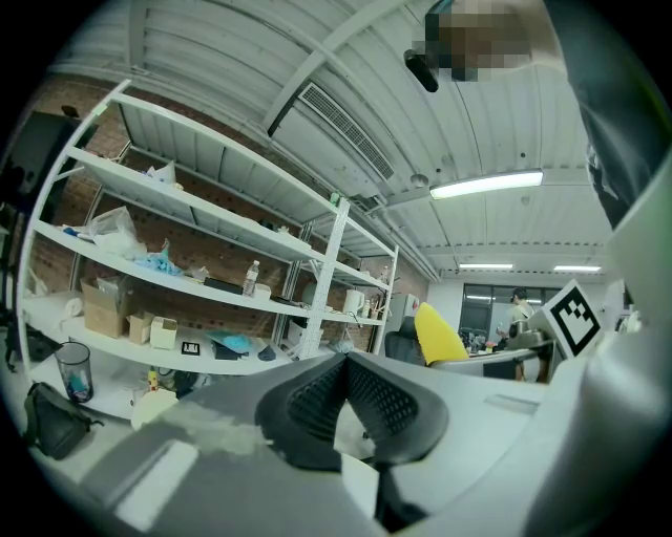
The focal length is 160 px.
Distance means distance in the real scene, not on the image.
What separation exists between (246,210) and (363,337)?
231.6cm

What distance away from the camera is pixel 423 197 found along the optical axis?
173.4cm

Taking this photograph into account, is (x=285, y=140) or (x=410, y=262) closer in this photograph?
(x=285, y=140)

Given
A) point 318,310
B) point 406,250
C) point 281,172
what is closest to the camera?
point 281,172

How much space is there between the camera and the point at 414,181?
1371 millimetres

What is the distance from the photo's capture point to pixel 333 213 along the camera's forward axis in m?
1.209

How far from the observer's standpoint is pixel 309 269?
167.4cm

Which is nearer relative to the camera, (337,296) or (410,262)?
(337,296)

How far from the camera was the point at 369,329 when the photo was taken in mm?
2464

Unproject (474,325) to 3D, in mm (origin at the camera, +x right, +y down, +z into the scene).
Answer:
(3632, 1489, 3376)

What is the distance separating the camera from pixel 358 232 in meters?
1.450

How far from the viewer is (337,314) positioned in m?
1.275

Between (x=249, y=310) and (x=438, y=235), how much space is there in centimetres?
324.9

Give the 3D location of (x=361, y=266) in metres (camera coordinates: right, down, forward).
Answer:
(0.338, -0.054, 2.353)

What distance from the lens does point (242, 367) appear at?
0.754 meters

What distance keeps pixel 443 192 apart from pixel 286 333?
2176 millimetres

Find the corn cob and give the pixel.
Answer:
(439, 336)

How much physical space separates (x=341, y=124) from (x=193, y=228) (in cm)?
154.0
